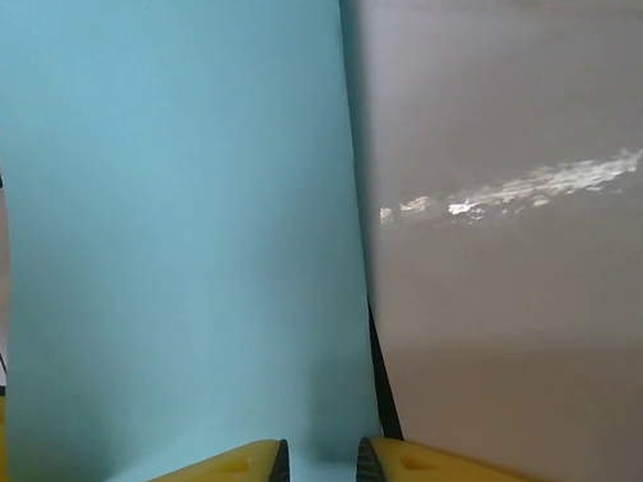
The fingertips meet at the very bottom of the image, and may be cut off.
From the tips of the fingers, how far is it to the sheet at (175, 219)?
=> approximately 60 millimeters
